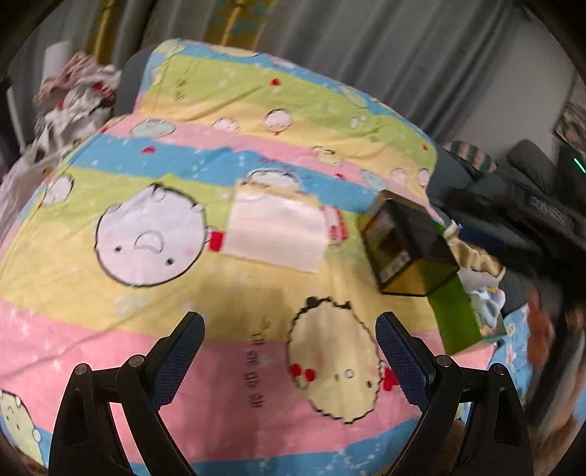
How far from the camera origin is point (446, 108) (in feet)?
3.063

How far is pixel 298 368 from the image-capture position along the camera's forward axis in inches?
8.01

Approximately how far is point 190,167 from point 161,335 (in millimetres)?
270

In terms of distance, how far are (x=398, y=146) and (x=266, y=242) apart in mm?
620

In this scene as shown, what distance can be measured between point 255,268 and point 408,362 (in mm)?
213

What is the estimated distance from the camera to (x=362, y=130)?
584 mm

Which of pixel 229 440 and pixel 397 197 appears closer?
pixel 229 440

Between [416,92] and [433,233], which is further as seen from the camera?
[416,92]

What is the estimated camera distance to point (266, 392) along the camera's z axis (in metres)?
0.176

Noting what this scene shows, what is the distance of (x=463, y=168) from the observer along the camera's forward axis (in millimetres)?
847

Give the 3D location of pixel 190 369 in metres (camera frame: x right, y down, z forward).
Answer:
(-0.089, 0.106, 0.168)

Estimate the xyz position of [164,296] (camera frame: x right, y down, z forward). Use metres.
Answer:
(-0.128, 0.046, 0.202)

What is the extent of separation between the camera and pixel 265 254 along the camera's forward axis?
260 mm

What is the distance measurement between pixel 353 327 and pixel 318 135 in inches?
20.19

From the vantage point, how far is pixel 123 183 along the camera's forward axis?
25.7 centimetres

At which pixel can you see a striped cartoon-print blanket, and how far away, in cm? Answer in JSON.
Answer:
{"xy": [220, 128], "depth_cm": 46.8}

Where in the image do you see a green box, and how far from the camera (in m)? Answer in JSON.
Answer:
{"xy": [462, 315], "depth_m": 0.271}

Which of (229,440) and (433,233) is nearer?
(229,440)

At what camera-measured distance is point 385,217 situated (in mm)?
327
